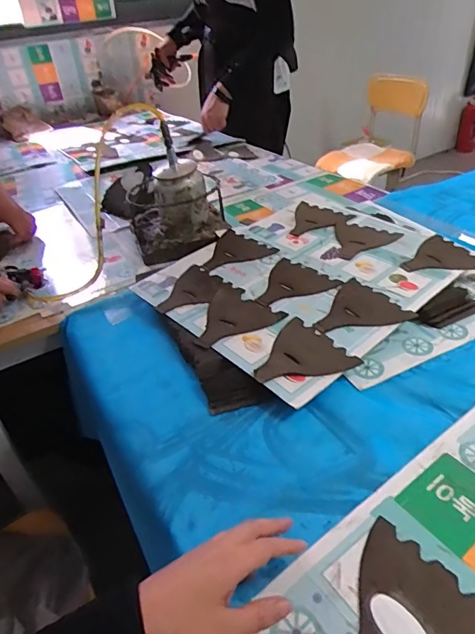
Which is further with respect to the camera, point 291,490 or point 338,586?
point 291,490

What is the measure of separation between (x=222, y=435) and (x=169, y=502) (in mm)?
98

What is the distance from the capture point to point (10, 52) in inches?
84.45

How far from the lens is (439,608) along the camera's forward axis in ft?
1.16

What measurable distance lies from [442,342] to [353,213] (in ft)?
1.22

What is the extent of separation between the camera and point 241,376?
56.8cm

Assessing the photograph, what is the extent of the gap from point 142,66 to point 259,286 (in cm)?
177.8

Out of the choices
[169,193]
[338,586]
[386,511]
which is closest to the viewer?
[338,586]

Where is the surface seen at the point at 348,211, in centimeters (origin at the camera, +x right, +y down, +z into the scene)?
(22.6, -21.5, 90.4)

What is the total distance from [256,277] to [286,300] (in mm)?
79

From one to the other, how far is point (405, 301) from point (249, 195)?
1.840ft

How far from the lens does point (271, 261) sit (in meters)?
0.77

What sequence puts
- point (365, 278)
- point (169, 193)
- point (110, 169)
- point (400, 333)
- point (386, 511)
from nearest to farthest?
1. point (386, 511)
2. point (400, 333)
3. point (365, 278)
4. point (169, 193)
5. point (110, 169)

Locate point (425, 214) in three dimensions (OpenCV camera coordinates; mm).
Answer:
(391, -213, 921)

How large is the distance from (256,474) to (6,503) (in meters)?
0.72

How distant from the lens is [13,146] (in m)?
1.81

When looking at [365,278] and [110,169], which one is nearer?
[365,278]

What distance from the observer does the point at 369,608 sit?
358 millimetres

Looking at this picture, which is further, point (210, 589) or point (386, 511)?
point (386, 511)

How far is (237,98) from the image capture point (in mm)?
1398

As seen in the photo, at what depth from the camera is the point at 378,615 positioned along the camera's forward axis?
13.88 inches

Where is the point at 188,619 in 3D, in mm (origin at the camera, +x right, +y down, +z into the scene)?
(-33, 206, 301)

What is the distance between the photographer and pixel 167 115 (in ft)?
5.77
